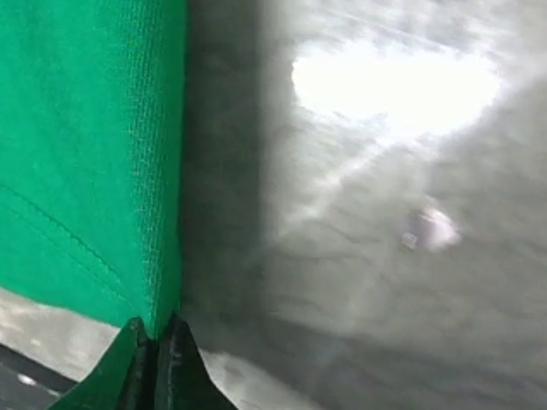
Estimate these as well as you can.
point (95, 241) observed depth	15.2 centimeters
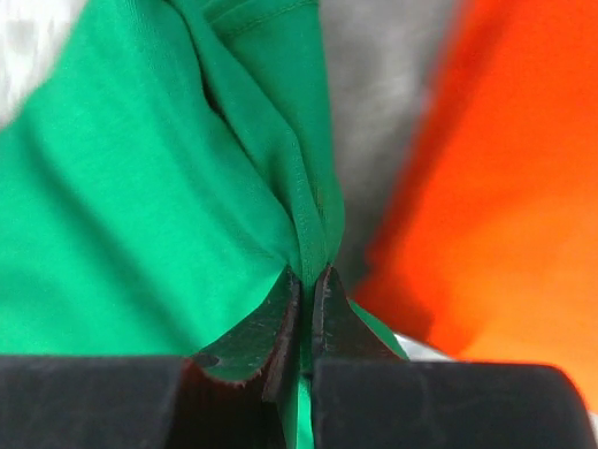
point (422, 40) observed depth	16.2 centimeters
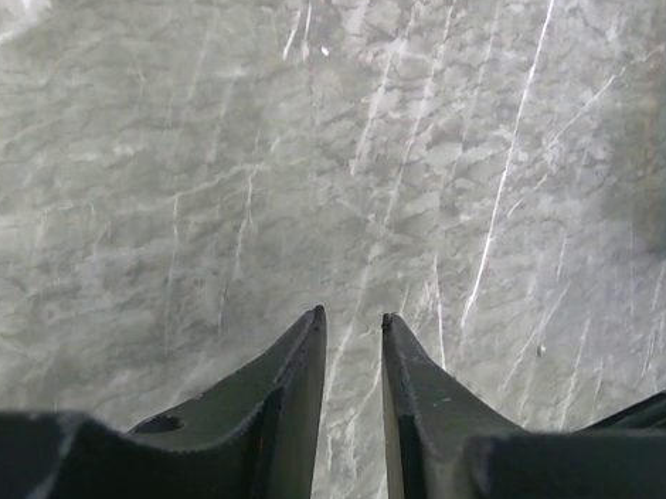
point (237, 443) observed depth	7.0 centimeters
